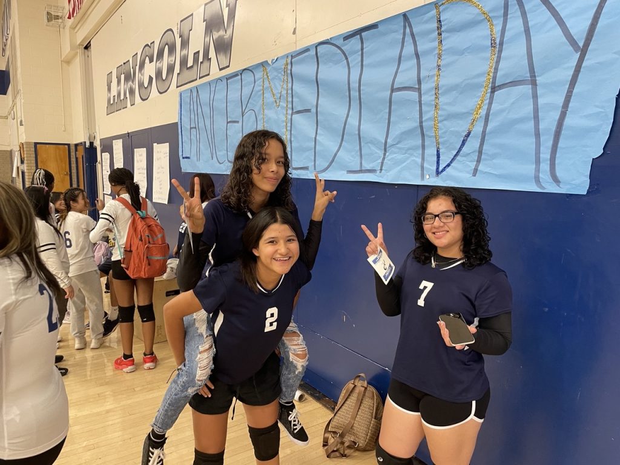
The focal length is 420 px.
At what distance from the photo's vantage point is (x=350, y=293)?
2.55 metres

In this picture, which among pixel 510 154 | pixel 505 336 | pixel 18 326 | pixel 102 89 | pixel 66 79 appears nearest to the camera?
pixel 18 326

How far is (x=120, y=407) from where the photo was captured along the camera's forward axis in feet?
8.99

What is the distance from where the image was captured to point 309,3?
8.64ft

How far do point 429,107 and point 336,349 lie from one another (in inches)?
62.3

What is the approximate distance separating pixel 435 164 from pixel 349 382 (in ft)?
4.39

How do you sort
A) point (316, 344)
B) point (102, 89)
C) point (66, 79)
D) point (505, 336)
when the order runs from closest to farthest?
point (505, 336) < point (316, 344) < point (102, 89) < point (66, 79)

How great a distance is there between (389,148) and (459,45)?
567mm

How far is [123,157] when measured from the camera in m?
6.07

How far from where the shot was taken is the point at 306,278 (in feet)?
5.28

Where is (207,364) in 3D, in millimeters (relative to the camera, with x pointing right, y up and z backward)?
(-358, -462, -1457)

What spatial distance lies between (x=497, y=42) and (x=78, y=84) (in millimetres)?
9324

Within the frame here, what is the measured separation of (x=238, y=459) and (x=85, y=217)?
2.34m

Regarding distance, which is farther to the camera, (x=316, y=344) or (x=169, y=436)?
(x=316, y=344)

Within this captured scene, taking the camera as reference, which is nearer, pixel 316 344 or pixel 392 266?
pixel 392 266

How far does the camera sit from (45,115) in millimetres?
9156

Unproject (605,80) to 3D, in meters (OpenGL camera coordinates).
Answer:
(0.95, 0.49, -1.34)

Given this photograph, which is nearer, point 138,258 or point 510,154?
point 510,154

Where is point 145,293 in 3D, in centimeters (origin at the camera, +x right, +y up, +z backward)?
(-126, -47, -319)

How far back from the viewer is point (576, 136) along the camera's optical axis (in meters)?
1.43

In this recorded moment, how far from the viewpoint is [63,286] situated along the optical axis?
276 cm

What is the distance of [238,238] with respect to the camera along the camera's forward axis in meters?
1.52

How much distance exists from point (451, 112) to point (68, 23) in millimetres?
9184
